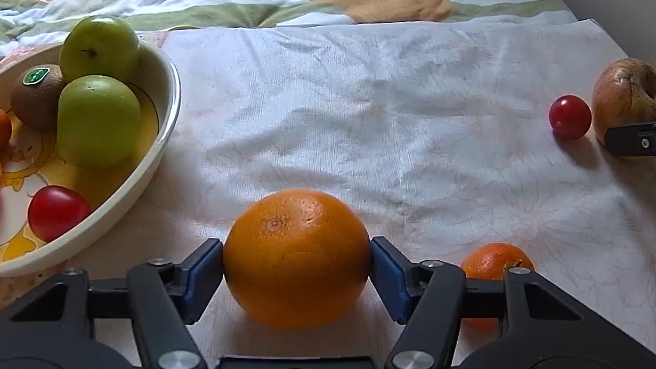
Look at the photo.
Q1. From the camera's view, would pushing the small mandarin at (491, 261) on its left side make it slide toward the large orange at (296, 255)?
1: yes
2: no
A1. 2: no

Q2. If a sideways scanning beam hits the large orange at (296, 255) after the small mandarin at (491, 261), is it travelling toward the left or right?
1: right
2: left
A2. 2: left

